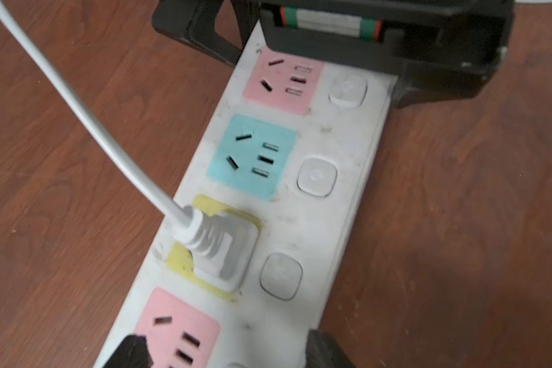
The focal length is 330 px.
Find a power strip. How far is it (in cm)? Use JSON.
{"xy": [226, 344], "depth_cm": 12.6}
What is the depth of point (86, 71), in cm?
23.4
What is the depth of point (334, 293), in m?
0.153
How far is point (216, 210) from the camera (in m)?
0.144
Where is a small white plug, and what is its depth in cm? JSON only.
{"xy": [220, 238], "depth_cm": 12.5}
